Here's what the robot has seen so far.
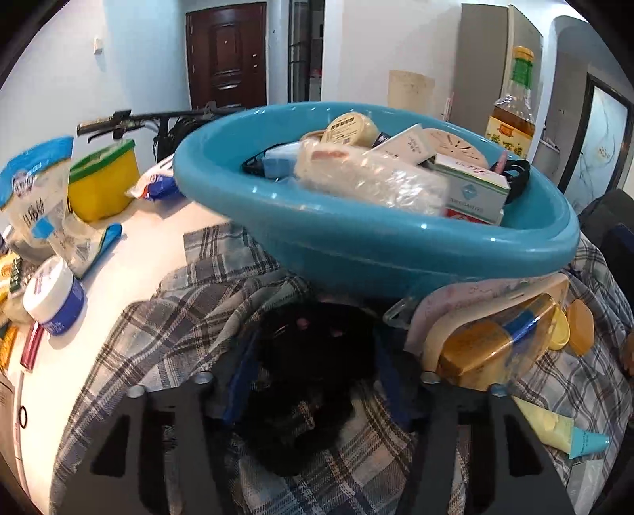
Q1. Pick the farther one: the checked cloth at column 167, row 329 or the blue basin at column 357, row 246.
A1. The checked cloth.

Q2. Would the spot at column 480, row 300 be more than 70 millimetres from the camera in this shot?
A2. Yes.

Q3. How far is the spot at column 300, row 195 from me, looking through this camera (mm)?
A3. Approximately 74 millimetres.

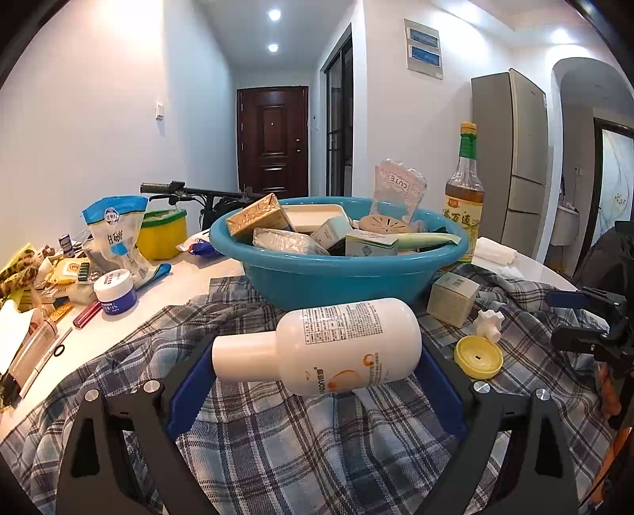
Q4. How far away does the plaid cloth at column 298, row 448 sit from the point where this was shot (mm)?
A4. Approximately 137 millimetres.

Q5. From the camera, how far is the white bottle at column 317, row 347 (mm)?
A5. Approximately 88 millimetres.

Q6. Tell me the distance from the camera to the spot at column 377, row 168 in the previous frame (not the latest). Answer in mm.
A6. Approximately 81 millimetres.

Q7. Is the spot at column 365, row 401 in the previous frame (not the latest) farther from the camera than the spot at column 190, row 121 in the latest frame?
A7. No.

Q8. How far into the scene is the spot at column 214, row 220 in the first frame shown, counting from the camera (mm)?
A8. Approximately 244 millimetres.

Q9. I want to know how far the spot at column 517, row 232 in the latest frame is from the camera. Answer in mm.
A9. Approximately 1331 millimetres.

